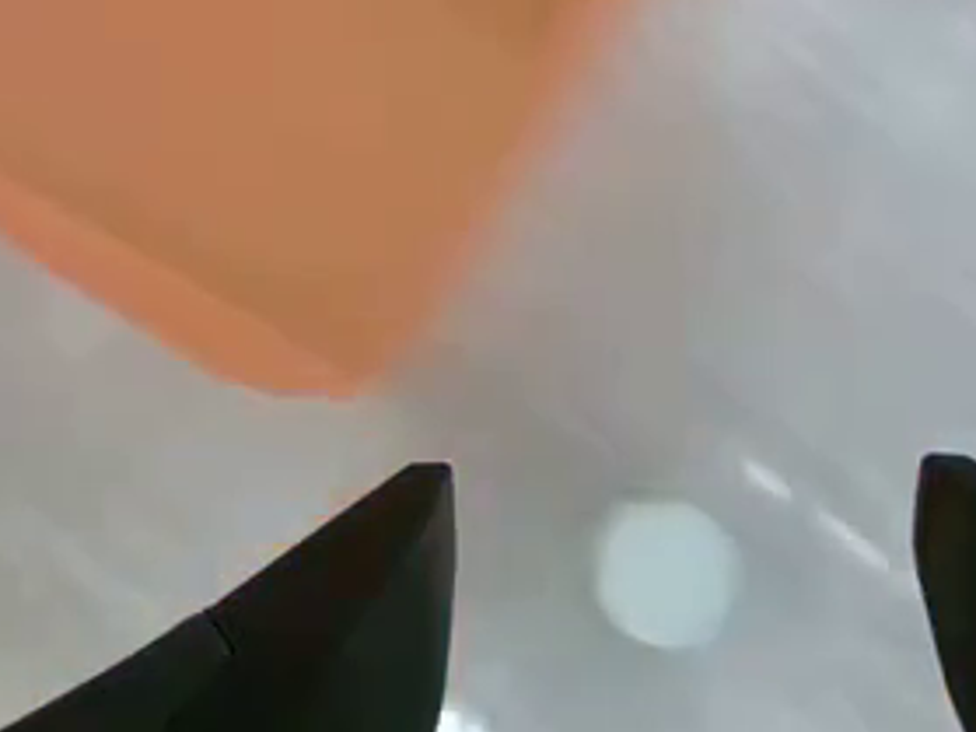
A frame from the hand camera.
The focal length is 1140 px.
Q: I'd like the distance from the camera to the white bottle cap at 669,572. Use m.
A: The depth is 0.271 m.
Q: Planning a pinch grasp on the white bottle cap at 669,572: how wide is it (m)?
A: Best guess: 0.035 m.
